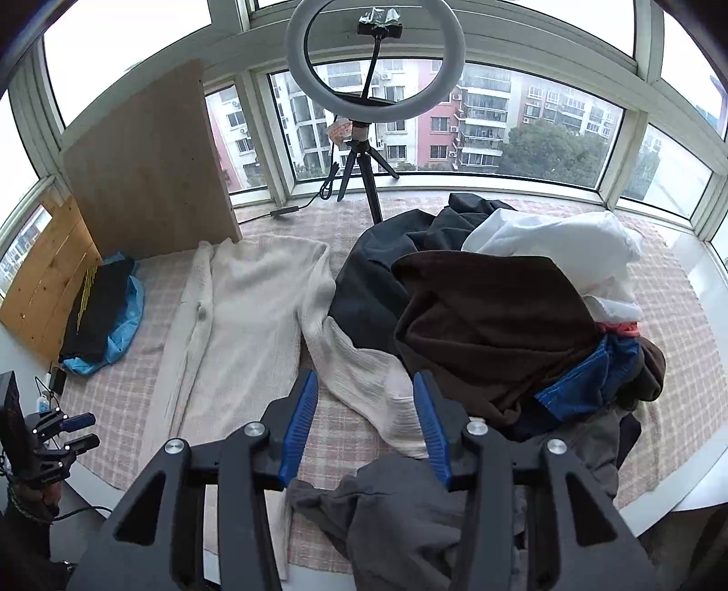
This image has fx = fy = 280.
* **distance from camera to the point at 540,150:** 0.54 meters.
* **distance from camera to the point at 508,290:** 0.26 meters.
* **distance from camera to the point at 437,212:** 0.58 meters.
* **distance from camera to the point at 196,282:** 0.52 meters.
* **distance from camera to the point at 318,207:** 0.63 meters.
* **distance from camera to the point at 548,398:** 0.25 meters.
